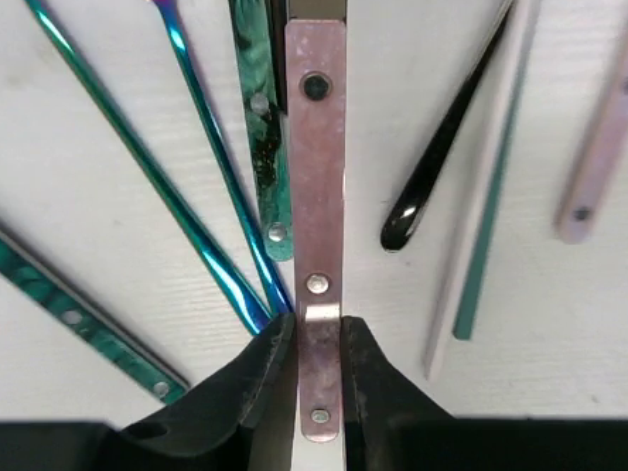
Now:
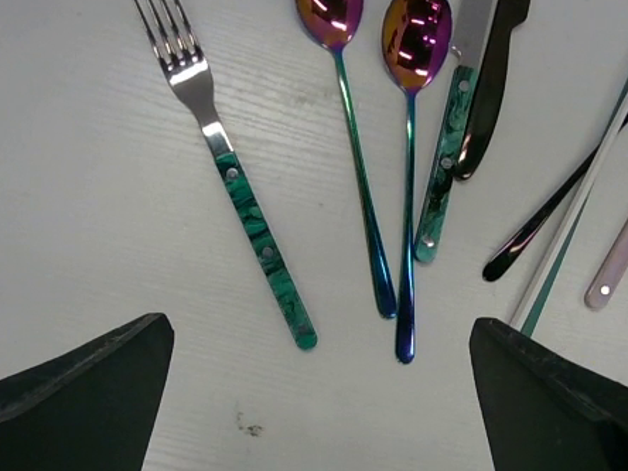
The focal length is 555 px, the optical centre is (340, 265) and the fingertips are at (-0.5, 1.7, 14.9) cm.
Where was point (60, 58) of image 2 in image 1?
out of view
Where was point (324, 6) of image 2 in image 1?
out of view
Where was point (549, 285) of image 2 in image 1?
[487, 233]
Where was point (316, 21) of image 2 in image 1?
out of view
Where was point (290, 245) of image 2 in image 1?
[97, 288]
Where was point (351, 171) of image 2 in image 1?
[130, 160]
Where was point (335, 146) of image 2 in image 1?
[94, 130]
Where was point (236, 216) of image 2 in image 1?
[7, 283]
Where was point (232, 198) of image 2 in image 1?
out of view
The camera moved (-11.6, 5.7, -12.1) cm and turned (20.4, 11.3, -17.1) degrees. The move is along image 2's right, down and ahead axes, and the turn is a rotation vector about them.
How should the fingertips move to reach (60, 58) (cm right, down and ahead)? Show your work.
Same point in image 1: out of view, so can't triangulate
Depth ≈ 29.1 cm
Right of the camera ≈ -14.9 cm
Down from the camera ≈ -11.0 cm
Offset = (right, down, depth) - fingertips = (-14.9, -11.0, 29.1) - (-0.5, 1.7, 14.9) = (-14.4, -12.7, 14.2) cm
Would closing now pinch that exact spot? no
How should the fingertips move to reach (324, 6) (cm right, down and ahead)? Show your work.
Same point in image 1: out of view, so can't triangulate
Depth ≈ 28.9 cm
Right of the camera = (x - centre x) * depth / focal length = (324 - 340) * 28.9 / 555 = -0.8 cm
Down from the camera = (y - centre y) * depth / focal length = (6 - 265) * 28.9 / 555 = -13.5 cm
Offset = (right, down, depth) - fingertips = (-0.8, -13.5, 28.9) - (-0.5, 1.7, 14.9) = (-0.3, -15.2, 14.0) cm
Would closing now pinch that exact spot? no
